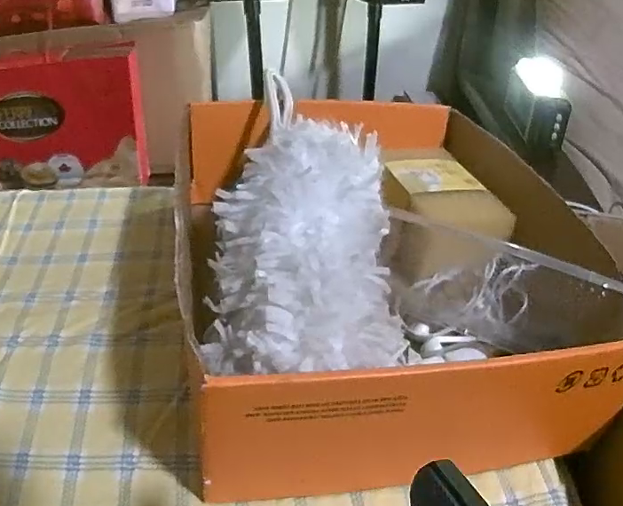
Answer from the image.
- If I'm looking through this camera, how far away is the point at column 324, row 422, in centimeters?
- 21.4 centimeters
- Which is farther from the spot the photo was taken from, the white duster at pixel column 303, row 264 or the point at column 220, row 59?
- The point at column 220, row 59
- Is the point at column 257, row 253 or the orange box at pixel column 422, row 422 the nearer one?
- The orange box at pixel column 422, row 422
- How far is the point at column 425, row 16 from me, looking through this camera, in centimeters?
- 111.8 centimeters
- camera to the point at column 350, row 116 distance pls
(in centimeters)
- 45.7 centimeters
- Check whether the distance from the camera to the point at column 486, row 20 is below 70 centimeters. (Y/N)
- N
